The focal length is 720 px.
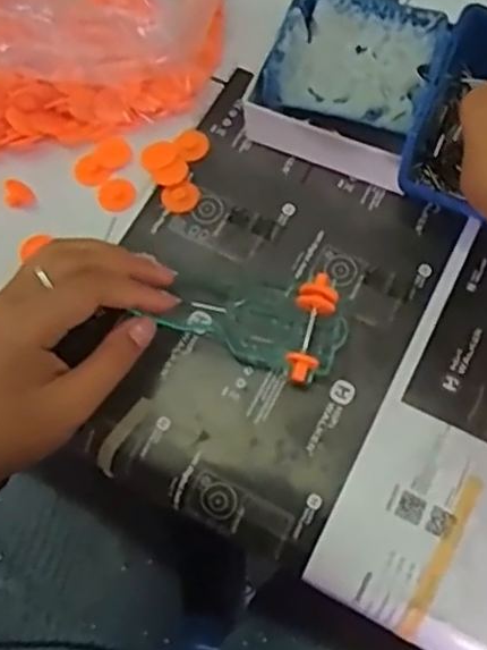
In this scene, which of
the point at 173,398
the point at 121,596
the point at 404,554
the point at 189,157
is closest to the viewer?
the point at 404,554

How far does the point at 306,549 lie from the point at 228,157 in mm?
239

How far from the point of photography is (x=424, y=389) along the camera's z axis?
0.395 m

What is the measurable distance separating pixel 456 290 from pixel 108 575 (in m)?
0.319

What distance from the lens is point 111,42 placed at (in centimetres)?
42.6

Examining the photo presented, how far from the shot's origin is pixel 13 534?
21.15 inches

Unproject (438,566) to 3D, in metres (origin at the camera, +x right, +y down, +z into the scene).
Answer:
(0.100, 0.121, 0.365)

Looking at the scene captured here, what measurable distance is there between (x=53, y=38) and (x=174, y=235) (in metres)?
0.133

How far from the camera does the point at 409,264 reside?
420mm

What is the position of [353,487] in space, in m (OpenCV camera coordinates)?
(0.060, 0.084, 0.383)

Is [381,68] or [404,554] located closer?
[404,554]

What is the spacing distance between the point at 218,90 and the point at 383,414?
23.7 cm

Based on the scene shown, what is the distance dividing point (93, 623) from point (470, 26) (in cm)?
46.0

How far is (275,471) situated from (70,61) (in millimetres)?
268

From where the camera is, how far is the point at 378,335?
40.8 centimetres

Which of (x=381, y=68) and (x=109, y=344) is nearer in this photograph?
(x=109, y=344)

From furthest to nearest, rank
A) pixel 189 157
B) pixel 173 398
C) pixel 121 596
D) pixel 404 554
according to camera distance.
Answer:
pixel 121 596
pixel 189 157
pixel 173 398
pixel 404 554

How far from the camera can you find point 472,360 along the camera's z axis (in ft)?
1.299

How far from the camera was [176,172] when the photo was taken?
0.453 meters

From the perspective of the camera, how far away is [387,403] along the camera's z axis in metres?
0.396

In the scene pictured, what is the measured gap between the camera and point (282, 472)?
389mm

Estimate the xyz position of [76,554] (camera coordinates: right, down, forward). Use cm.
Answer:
(-11.4, 15.9, 53.9)

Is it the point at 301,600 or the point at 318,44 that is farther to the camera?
the point at 301,600
